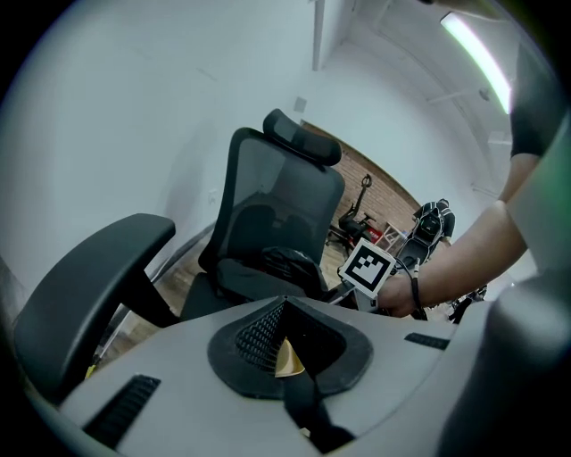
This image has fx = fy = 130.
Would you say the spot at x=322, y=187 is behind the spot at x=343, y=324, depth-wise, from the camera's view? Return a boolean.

true

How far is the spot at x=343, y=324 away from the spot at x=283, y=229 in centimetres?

46 cm

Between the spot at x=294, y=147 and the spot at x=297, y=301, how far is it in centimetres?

59 cm

